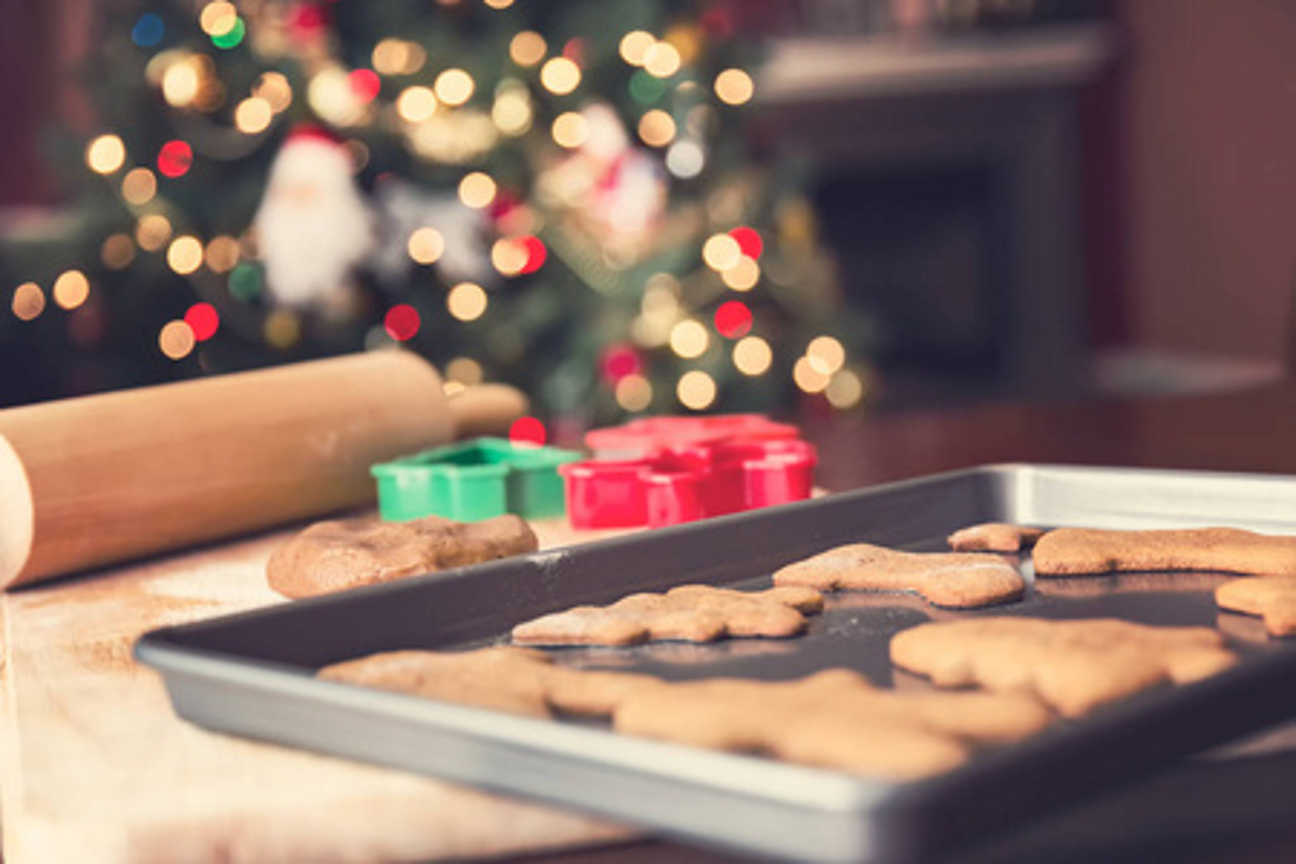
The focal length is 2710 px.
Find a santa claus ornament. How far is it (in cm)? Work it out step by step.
Pixel: (312, 223)
Edge pixels: (309, 306), (315, 128)
Size in pixels = sqrt((315 - 309)**2 + (306 - 128)**2) = 178 px
Physical size ~ 12.5 cm
Distance = focal length * physical size / size in pixels = 2710 * 12.5 / 178 = 190.3 cm
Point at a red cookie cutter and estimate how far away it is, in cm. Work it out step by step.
Pixel: (686, 470)
Edge pixels: (568, 488), (813, 456)
Size in pixels = sqrt((813 - 568)**2 + (488 - 456)**2) = 247 px
Physical size ~ 8.5 cm
Distance = focal length * physical size / size in pixels = 2710 * 8.5 / 247 = 93.3 cm
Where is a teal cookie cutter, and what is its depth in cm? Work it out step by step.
Pixel: (473, 482)
Edge pixels: (378, 488), (580, 456)
Size in pixels = sqrt((580 - 378)**2 + (488 - 456)**2) = 205 px
Physical size ~ 7.2 cm
Distance = focal length * physical size / size in pixels = 2710 * 7.2 / 205 = 95.2 cm
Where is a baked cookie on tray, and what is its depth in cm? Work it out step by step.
Pixel: (1061, 658)
Edge pixels: (891, 655), (1234, 660)
Size in pixels = sqrt((1234 - 891)**2 + (660 - 655)**2) = 343 px
Physical size ~ 8.5 cm
Distance = focal length * physical size / size in pixels = 2710 * 8.5 / 343 = 67.2 cm
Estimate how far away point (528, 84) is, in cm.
197.9
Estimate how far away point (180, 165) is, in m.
1.938
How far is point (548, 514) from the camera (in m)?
0.974
